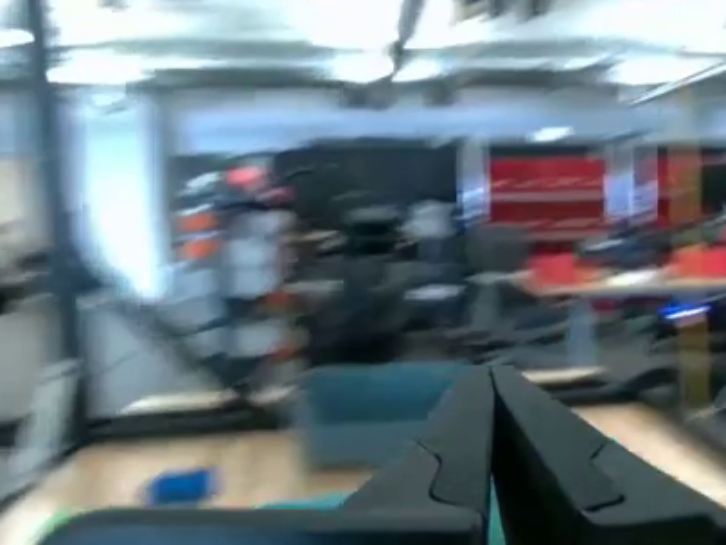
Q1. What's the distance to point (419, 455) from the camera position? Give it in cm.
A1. About 6.9 centimetres.

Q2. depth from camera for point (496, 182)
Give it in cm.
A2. About 394.9 centimetres.

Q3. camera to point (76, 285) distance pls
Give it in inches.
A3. About 28.5 inches.

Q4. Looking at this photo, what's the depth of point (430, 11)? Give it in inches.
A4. About 155.5 inches.

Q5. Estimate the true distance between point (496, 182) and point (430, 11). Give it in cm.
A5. About 123.1 centimetres.

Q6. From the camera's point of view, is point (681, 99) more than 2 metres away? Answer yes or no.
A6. Yes.

